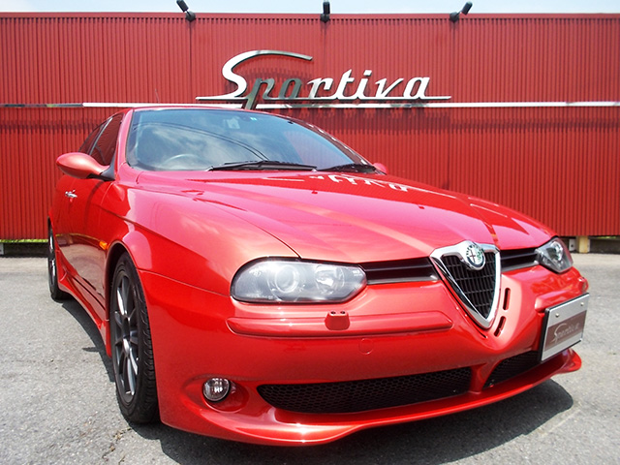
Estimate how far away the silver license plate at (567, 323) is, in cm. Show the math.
Endpoints: (588, 294), (541, 361)
True size ≈ 27.2 cm
Size in pixels = √((588 − 541)² + (361 − 294)²) = 82 px
Focal length ≈ 520 px
Distance = focal length × true size ÷ size in pixels = 520 × 27.2 ÷ 82 = 172.5 cm
